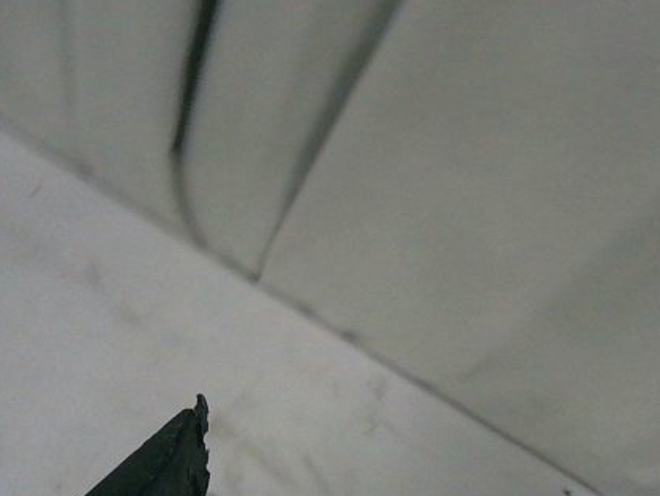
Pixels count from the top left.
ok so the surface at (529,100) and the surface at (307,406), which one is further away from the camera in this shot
the surface at (307,406)
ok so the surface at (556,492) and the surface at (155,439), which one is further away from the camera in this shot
the surface at (556,492)
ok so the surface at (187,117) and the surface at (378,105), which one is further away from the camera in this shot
the surface at (187,117)
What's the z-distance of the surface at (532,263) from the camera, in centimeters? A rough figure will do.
29 cm
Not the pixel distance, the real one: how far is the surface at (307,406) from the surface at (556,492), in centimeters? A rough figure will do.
18 cm
